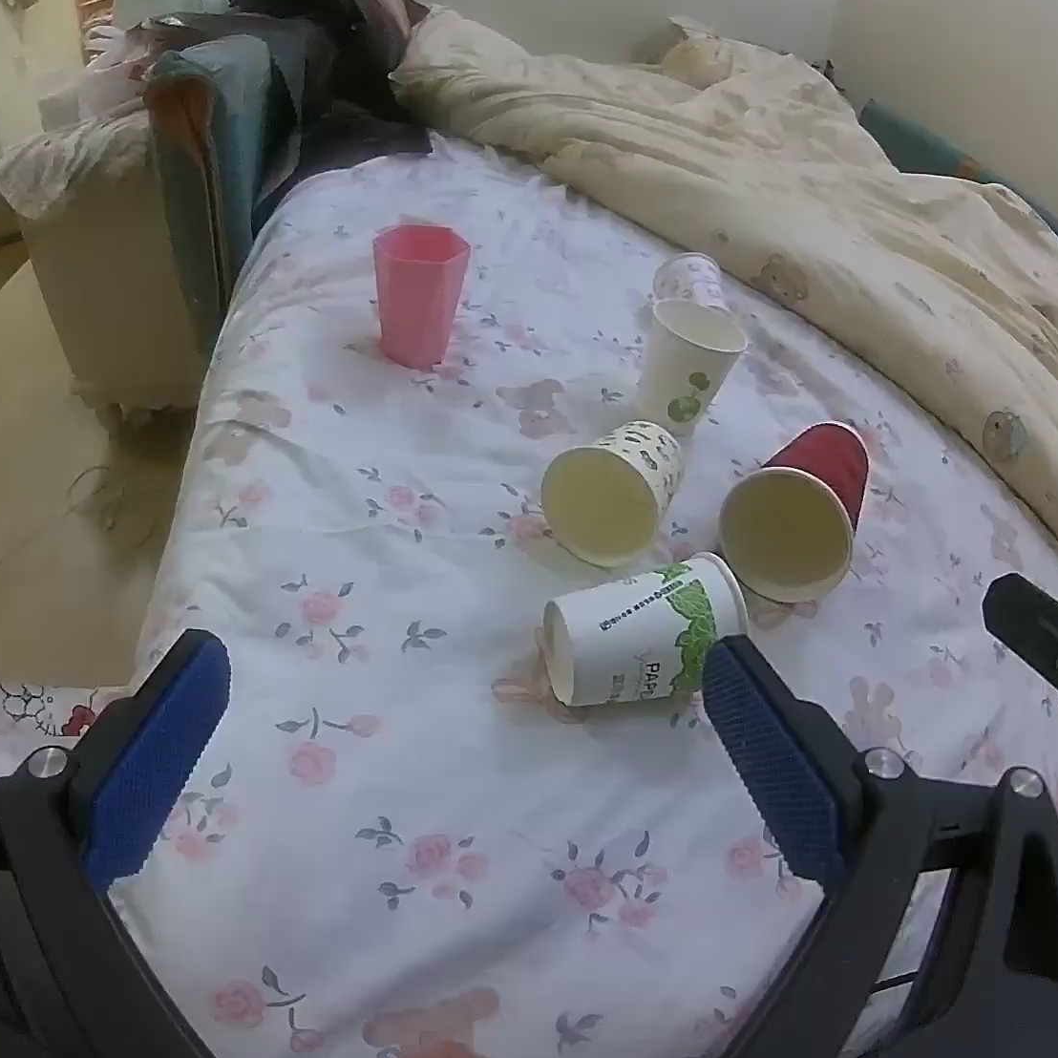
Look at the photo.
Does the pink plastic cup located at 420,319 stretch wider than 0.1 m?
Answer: no
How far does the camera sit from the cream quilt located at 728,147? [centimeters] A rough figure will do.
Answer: 74 cm
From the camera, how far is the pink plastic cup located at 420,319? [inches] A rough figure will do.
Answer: 16 in
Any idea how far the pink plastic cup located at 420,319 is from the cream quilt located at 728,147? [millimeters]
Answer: 673 mm
